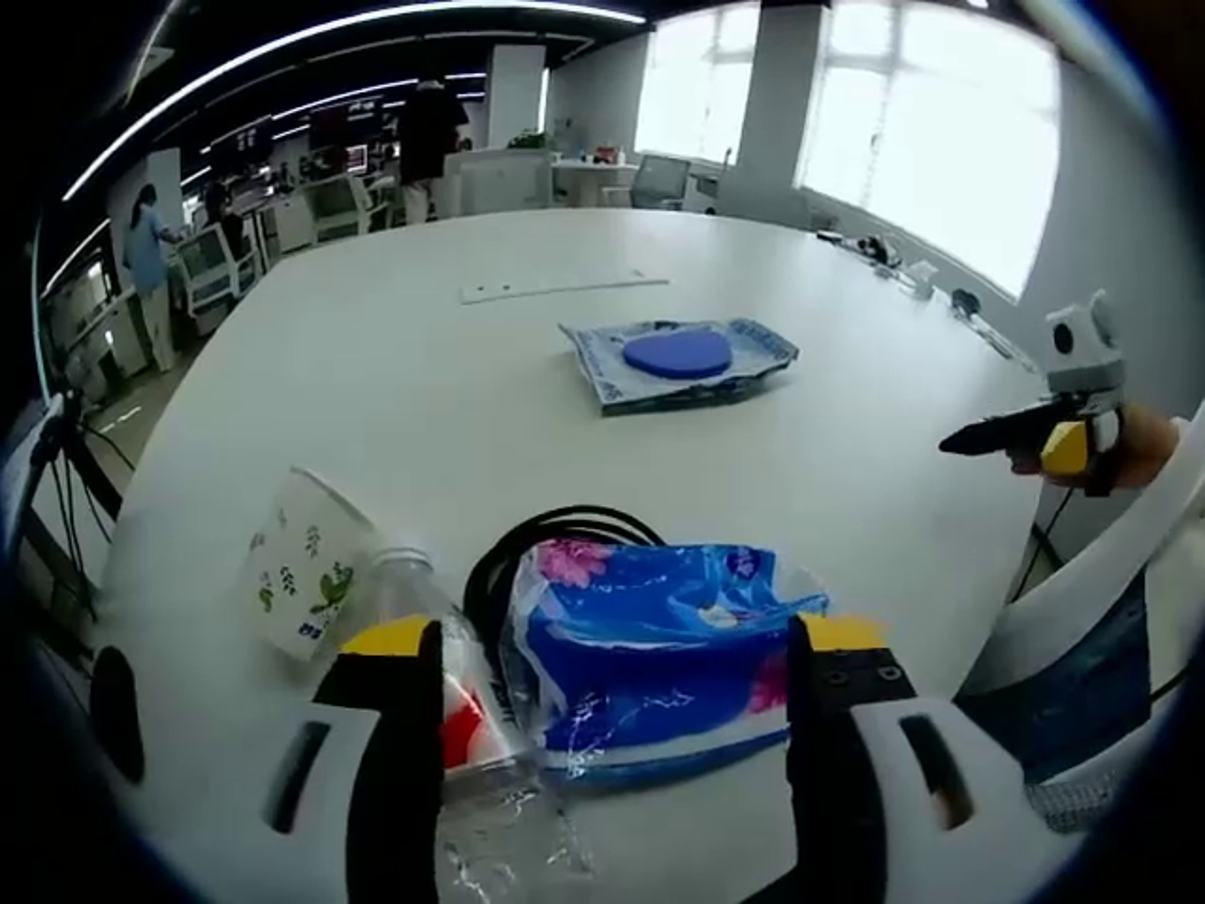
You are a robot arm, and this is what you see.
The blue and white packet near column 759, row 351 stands 1.0 inches high.
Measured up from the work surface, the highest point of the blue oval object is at 0.7 inches.
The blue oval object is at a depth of 14.0 inches.
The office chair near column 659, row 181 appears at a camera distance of 101.5 inches.
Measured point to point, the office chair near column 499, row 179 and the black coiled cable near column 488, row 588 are 65.2 inches apart.
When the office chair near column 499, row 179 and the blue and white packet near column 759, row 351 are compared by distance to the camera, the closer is the blue and white packet.
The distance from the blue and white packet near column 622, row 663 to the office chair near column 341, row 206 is 113.2 inches.
